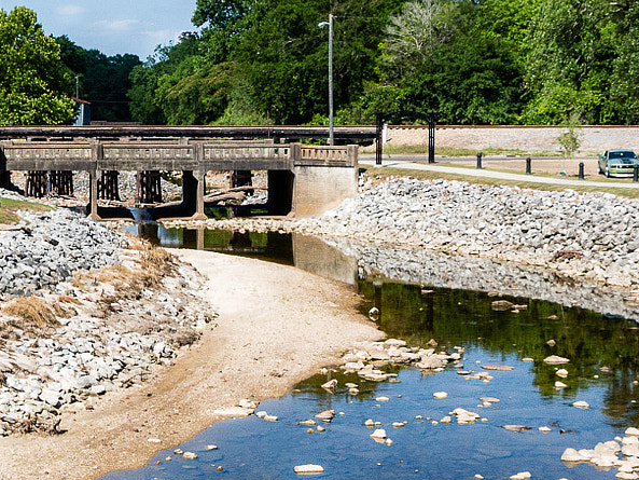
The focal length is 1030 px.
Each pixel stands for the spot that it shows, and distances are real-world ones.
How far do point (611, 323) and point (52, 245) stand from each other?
1791 centimetres

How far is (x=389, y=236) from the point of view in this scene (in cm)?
5344

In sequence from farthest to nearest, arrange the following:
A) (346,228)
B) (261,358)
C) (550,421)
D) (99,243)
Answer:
(346,228) → (99,243) → (261,358) → (550,421)

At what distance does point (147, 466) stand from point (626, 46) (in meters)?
18.3

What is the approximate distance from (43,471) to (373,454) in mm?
6012

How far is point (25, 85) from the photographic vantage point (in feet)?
252

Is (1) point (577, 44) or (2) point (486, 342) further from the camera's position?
(1) point (577, 44)

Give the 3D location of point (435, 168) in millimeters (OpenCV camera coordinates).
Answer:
(6592, -4167, 62217)

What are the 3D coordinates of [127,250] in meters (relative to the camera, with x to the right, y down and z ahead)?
(-7.46, 0.43, 39.51)

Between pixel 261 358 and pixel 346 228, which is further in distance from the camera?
pixel 346 228

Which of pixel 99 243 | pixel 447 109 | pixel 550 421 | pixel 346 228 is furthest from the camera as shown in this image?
pixel 447 109

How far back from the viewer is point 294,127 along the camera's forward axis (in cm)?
7118

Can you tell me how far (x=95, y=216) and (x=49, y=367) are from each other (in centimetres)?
3096

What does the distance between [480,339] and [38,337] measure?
12.6m

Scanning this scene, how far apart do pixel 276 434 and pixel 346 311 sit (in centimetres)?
1377

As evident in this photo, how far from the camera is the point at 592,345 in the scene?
29.5m

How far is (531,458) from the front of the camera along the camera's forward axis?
767 inches

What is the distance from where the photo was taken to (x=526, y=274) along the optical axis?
42.4 metres

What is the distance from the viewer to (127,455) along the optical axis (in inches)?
746

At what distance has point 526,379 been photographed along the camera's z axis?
25721 mm

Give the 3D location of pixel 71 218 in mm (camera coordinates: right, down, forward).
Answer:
(-10289, -890, 41889)

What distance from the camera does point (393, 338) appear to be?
30366 millimetres

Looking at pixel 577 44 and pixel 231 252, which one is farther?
pixel 577 44
